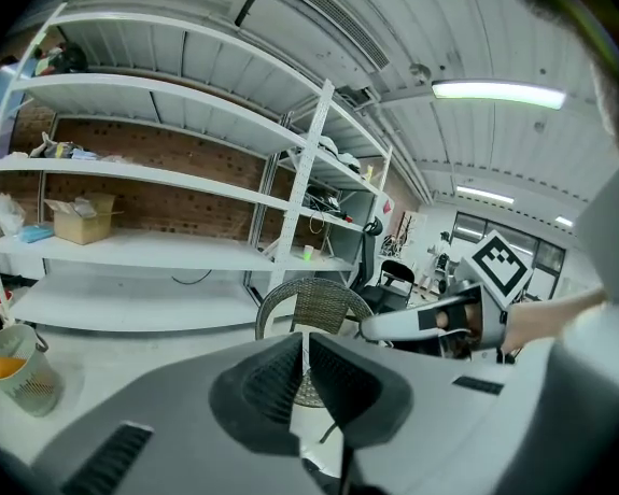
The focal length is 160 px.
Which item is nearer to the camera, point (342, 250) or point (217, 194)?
point (217, 194)

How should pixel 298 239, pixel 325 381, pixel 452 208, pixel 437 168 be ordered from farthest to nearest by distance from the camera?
pixel 452 208
pixel 437 168
pixel 298 239
pixel 325 381

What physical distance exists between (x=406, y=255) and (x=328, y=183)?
123.44 inches

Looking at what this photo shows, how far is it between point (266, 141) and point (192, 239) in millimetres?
928

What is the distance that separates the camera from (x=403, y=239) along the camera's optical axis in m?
3.66

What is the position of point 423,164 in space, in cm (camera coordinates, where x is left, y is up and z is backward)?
(-247.3, 182.6, -292.7)

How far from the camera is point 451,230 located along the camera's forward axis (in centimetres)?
403.1

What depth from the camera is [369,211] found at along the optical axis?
1.78 metres

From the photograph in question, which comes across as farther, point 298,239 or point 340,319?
point 298,239

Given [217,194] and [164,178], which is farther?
[217,194]

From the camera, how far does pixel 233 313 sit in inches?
42.15

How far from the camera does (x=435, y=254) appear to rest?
3.85 m

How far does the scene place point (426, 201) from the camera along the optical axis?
165.94 inches

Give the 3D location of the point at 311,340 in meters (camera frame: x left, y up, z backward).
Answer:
(-0.002, -0.062, -0.099)

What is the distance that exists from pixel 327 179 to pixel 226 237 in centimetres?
122.8

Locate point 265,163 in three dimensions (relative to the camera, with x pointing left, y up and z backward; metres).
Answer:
(0.427, 0.835, -1.468)

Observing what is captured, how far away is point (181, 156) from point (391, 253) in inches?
129.37

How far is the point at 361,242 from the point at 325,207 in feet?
2.51

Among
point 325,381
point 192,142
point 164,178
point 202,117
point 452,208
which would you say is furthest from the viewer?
point 452,208

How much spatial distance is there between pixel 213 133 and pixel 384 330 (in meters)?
1.53

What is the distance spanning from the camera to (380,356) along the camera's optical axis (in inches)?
2.72

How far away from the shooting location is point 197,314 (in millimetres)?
918

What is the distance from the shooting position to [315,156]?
105.8cm
